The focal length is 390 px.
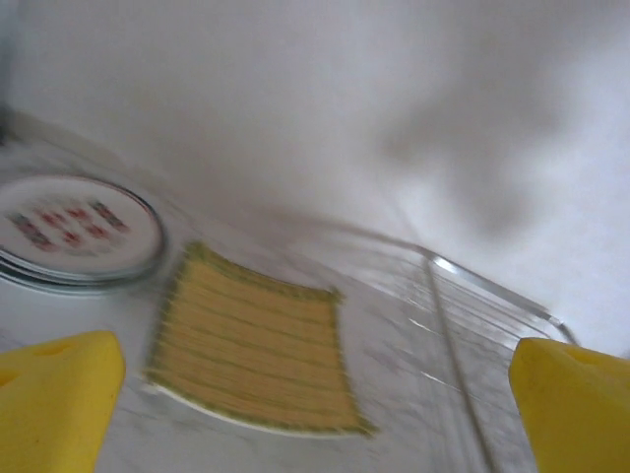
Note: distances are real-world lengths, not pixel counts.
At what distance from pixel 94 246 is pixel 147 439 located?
0.21 meters

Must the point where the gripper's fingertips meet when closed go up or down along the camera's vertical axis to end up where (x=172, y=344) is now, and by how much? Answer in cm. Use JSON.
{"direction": "down", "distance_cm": 7.6}

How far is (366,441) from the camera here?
1.376 feet

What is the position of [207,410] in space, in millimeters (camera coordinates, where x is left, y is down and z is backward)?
(92, 152, -331)

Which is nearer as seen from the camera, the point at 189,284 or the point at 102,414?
the point at 102,414

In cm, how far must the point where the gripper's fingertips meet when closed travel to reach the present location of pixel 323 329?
41.4

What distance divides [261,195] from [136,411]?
1.190 ft

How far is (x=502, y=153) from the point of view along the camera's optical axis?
570 millimetres

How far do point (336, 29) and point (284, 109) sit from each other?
0.405 feet

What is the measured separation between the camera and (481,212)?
62.0 centimetres

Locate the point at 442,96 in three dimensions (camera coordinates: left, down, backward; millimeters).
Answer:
(-178, -191, -529)

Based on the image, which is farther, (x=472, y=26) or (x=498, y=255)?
(x=498, y=255)

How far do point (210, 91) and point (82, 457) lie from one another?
1.723 feet

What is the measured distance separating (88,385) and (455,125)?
563 mm

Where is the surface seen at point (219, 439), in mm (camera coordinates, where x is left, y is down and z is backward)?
(85, 184, -345)

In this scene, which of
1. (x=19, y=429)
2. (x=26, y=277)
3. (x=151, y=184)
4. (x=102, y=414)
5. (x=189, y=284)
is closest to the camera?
(x=19, y=429)

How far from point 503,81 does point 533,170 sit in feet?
0.49

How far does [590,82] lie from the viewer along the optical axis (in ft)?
1.69

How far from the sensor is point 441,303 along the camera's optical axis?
2.315 feet

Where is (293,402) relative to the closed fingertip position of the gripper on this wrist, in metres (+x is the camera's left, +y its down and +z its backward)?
(0.021, 0.139, -0.291)

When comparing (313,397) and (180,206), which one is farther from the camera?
(180,206)

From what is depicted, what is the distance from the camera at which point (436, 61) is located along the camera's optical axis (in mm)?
507

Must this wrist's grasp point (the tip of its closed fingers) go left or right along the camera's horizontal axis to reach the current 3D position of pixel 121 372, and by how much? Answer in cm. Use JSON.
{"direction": "left", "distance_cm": 5.0}

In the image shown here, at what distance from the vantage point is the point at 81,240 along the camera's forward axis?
409 millimetres

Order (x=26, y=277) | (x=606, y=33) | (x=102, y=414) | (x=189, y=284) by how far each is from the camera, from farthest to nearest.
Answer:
(x=606, y=33), (x=189, y=284), (x=26, y=277), (x=102, y=414)

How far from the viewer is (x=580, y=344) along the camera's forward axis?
0.76 metres

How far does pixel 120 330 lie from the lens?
1.257ft
